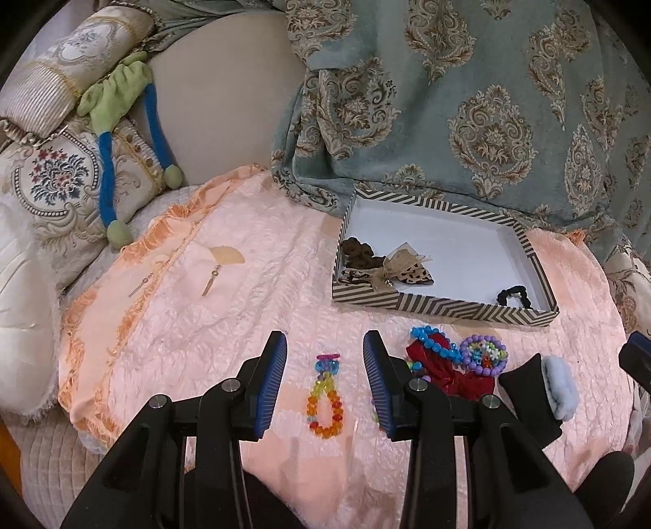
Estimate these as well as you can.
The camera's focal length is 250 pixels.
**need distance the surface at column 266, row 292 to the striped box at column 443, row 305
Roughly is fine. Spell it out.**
twenty-two centimetres

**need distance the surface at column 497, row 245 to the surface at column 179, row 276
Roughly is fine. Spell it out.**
fifty-four centimetres

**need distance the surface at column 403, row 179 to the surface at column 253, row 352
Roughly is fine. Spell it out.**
forty-one centimetres

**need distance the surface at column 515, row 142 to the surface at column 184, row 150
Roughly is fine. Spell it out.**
eighty-six centimetres

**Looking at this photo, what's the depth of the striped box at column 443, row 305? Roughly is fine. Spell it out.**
twenty-seven centimetres

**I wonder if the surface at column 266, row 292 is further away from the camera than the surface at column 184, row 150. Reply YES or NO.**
NO

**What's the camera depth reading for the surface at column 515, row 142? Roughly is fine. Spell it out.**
thirty-six centimetres

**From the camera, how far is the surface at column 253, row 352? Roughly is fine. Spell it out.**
twenty-four centimetres

